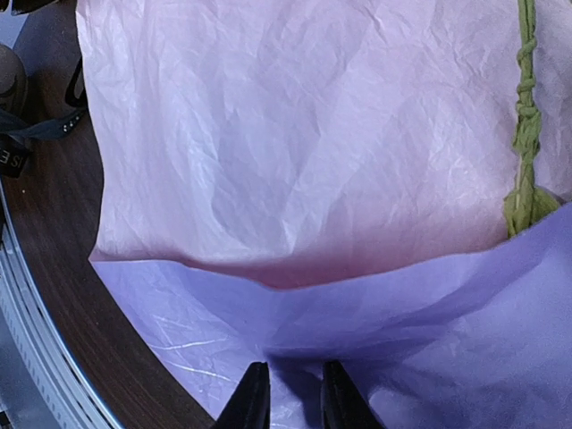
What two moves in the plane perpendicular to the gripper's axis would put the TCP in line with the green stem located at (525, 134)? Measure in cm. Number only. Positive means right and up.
[7.2, 8.0]
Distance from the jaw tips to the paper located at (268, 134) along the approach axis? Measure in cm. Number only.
4.7
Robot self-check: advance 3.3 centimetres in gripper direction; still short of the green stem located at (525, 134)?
no
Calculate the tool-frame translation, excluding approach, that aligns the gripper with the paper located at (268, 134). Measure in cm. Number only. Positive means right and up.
[-1.0, 7.0]
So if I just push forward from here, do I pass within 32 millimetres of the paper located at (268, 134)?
no
